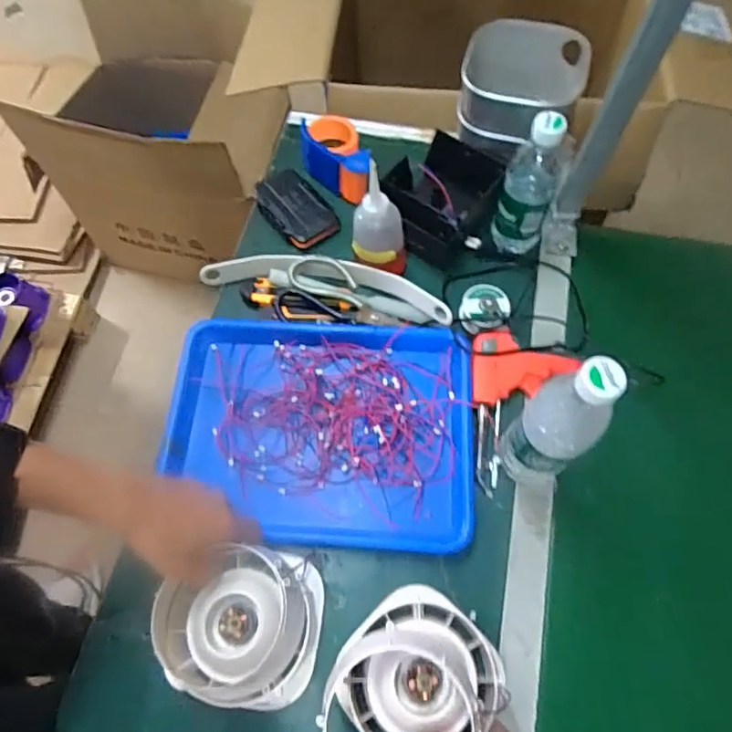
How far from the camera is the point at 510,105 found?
2.101 feet

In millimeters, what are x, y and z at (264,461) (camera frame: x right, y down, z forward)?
(-112, 105, 612)

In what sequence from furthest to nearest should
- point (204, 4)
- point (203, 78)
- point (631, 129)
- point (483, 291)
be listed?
1. point (203, 78)
2. point (204, 4)
3. point (631, 129)
4. point (483, 291)

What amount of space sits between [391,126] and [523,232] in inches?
11.62

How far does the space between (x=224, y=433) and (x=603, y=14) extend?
1.067 m

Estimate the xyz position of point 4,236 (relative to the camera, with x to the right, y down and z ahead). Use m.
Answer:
(-1.023, -0.365, 1.572)

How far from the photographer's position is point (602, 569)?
837 millimetres

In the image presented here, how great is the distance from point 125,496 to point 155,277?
1265 millimetres

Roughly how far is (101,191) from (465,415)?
3.467 ft

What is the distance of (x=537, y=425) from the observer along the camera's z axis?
0.499 meters

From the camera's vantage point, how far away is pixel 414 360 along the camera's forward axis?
665 millimetres

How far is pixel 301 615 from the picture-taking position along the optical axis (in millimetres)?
504

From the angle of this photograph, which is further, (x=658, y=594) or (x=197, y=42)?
(x=197, y=42)

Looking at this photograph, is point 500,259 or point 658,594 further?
point 658,594

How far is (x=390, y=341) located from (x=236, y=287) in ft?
0.682

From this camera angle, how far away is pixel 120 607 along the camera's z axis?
0.552 meters

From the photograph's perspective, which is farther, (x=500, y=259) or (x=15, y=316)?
(x=15, y=316)

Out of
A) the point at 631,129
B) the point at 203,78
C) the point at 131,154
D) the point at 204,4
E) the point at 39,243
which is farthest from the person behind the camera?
the point at 39,243

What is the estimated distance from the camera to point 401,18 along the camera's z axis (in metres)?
1.183

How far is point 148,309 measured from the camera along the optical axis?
1572 mm

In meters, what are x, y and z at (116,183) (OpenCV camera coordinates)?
(-0.549, -0.403, 1.223)

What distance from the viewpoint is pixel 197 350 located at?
0.660 m

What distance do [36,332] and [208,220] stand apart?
0.544 m
